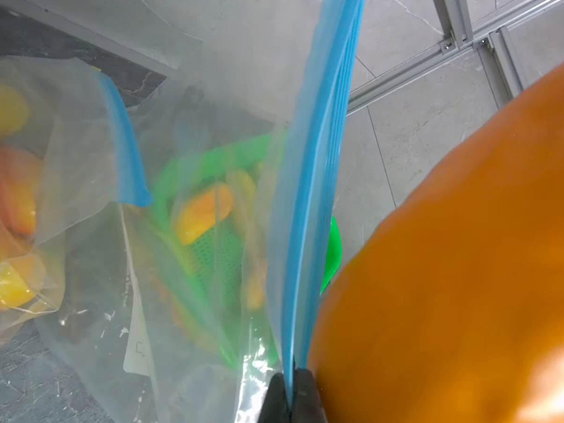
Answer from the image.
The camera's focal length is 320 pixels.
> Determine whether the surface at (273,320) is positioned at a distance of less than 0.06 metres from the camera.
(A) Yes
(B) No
B
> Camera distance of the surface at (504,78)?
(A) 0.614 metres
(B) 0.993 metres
A
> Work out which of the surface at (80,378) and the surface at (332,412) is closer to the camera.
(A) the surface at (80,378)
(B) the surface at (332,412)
B
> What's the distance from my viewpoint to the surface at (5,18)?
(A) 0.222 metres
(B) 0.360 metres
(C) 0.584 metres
B
